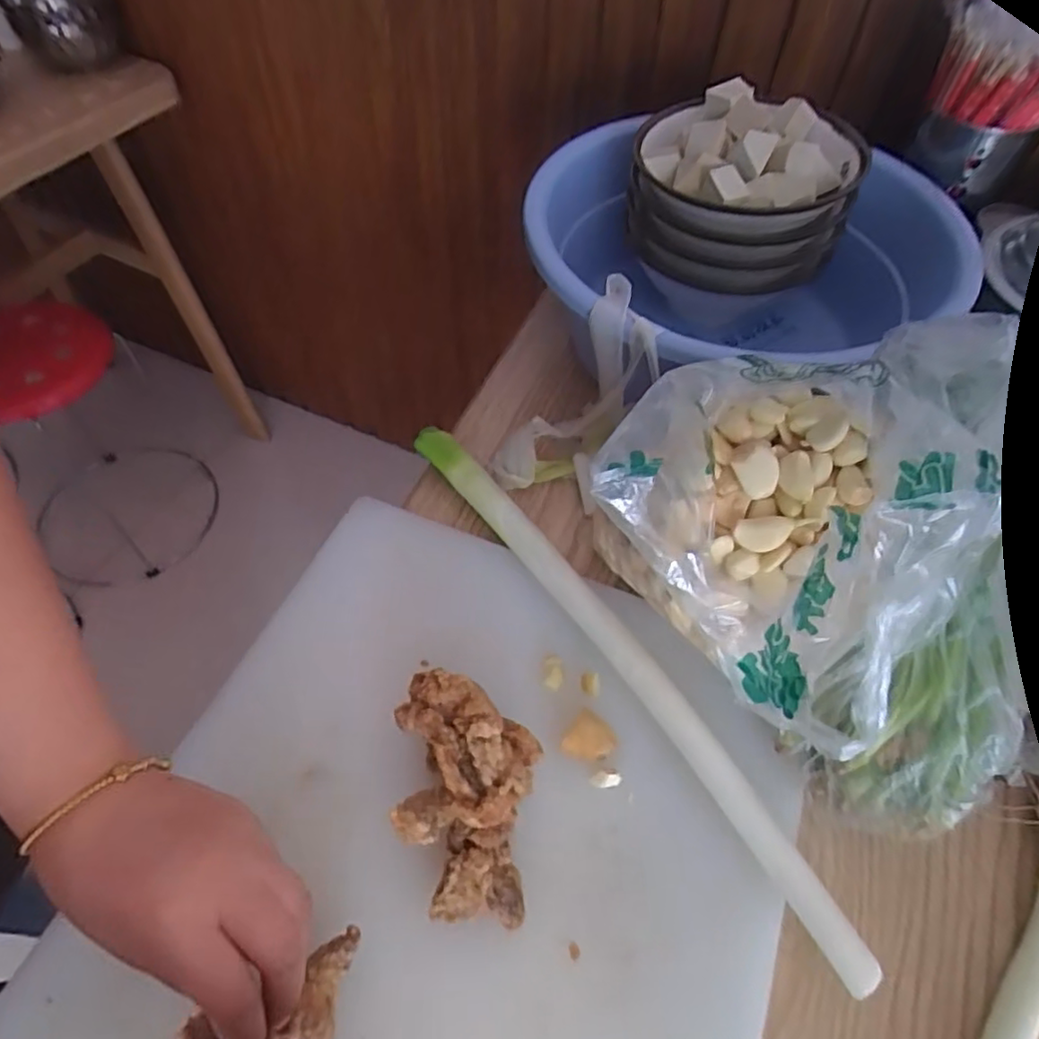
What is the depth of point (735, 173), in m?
0.52
